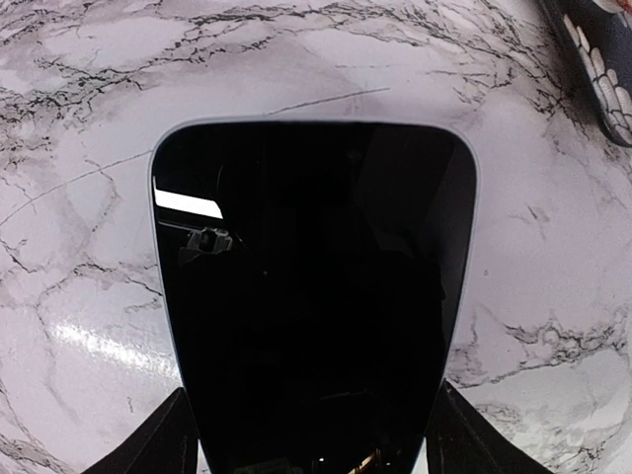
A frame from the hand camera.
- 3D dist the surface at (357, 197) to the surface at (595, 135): 5.3 in.
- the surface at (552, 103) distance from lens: 4.8 in.
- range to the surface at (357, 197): 4.4 in.
